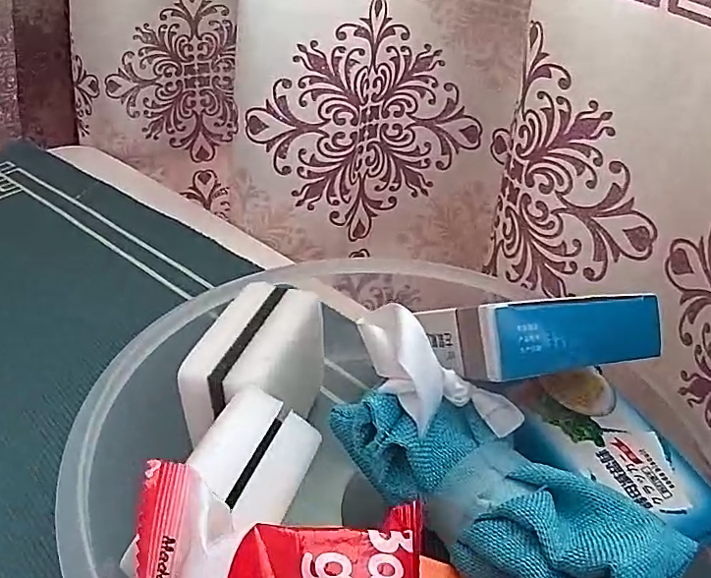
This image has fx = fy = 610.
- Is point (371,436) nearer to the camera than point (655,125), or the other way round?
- point (371,436)
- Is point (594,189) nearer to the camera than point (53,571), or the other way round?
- point (53,571)
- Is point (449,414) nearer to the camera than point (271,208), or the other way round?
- point (449,414)
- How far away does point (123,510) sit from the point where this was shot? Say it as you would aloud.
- six inches
